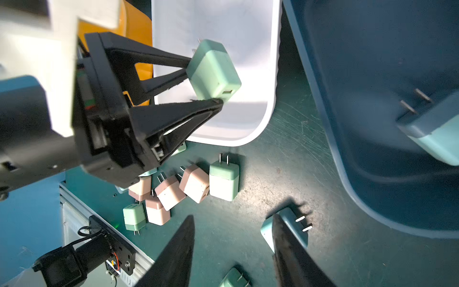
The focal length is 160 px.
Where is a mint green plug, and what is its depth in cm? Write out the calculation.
Pixel: (211, 71)
Opposite edges: (190, 82), (232, 62)
Size in the image = √((232 − 190)² + (82 − 62)²) = 47 px
True size ≈ 4.4 cm
Depth = focal length × true size ÷ size in the image = 160 × 4.4 ÷ 47 = 15.0 cm
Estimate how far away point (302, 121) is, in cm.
20.2
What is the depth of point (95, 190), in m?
0.456
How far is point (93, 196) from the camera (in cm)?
46.4
